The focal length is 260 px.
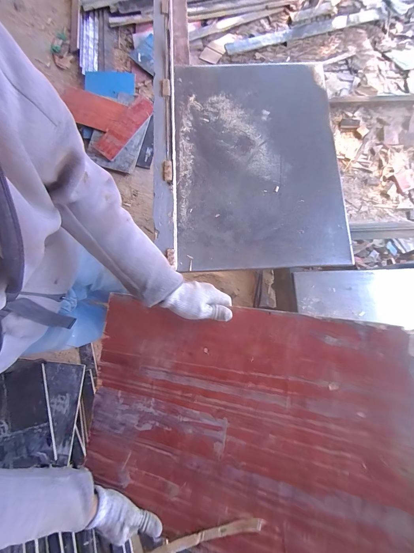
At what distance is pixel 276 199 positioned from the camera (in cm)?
78.4

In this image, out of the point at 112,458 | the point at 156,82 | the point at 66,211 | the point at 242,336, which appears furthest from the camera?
the point at 156,82

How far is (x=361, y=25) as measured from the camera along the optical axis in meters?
1.811

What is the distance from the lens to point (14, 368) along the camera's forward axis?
52.13 inches

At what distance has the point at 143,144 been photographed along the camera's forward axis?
161.3cm

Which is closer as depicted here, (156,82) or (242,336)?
(242,336)

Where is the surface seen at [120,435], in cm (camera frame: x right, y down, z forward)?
(-18.6, 34.2, 55.2)

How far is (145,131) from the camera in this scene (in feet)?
5.304

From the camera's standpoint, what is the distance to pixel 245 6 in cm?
176.5

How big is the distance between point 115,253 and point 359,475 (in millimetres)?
521

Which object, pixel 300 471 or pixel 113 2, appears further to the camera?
pixel 113 2

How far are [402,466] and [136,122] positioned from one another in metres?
1.886

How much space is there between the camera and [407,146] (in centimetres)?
90.9

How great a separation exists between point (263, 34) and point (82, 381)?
2422mm

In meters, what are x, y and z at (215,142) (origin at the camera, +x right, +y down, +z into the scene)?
(0.027, -0.427, 0.817)

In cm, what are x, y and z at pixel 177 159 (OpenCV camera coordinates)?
(-9.0, -36.4, 79.7)

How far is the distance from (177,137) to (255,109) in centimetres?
27.7

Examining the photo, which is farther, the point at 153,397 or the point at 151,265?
the point at 153,397

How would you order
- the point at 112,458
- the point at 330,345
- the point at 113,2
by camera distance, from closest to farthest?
the point at 330,345 → the point at 112,458 → the point at 113,2

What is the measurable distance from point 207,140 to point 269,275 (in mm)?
805

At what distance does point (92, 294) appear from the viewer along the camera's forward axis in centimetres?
91.7

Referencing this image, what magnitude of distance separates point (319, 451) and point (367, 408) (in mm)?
106

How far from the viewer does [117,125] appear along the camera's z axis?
1580mm
